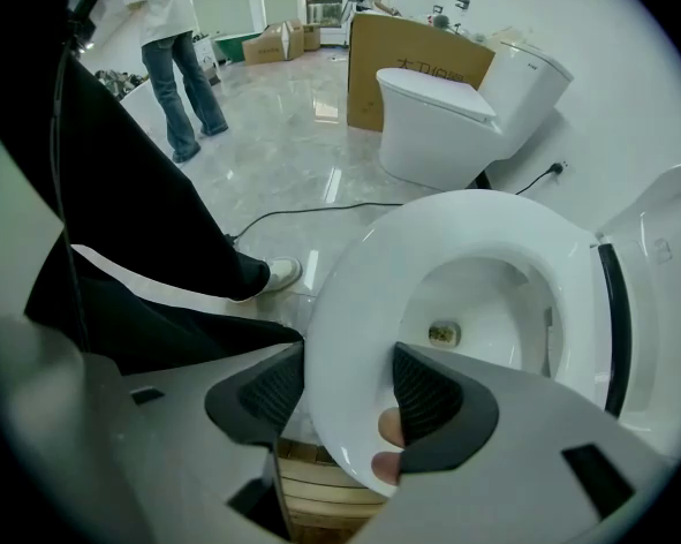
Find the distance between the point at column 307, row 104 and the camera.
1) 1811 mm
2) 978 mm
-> 2
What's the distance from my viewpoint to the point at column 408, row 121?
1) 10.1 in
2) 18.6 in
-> 2
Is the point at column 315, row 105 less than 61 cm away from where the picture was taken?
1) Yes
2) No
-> 2
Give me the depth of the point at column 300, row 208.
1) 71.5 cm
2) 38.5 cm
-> 1
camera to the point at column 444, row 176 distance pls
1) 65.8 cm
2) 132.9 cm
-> 1
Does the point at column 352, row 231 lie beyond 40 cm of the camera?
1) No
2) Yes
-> 2
